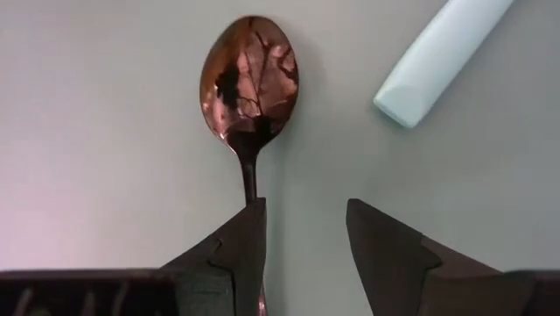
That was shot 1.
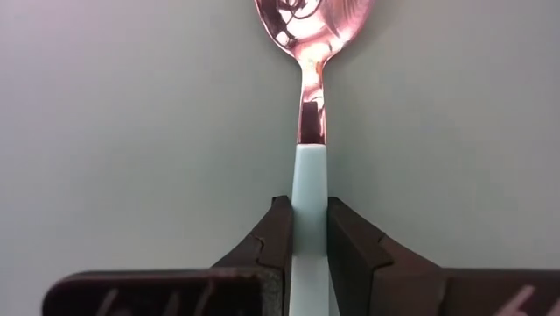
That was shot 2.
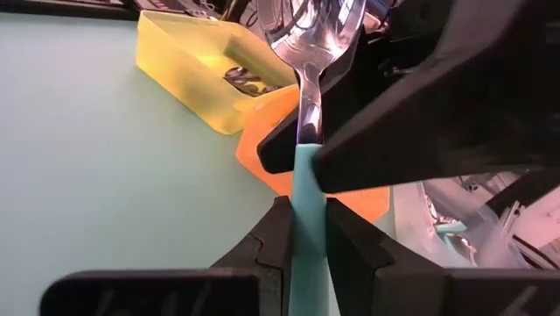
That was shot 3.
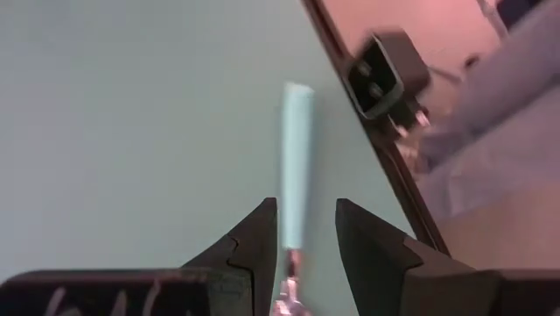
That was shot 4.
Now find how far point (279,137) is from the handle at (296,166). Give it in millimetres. Around 26mm.
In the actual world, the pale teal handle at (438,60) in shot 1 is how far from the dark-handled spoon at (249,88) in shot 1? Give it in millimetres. Around 71mm.
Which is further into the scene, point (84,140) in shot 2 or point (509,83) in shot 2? Point (84,140) in shot 2.
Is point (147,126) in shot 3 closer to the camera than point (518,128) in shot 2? No.
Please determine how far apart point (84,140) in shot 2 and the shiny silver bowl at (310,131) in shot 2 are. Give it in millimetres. Around 88mm.
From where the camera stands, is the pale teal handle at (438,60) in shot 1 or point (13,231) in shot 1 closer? The pale teal handle at (438,60) in shot 1.
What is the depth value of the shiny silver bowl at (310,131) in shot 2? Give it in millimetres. Around 96mm.
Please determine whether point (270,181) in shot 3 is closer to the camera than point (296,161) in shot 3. No.
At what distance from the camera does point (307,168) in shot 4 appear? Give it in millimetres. Around 191mm.
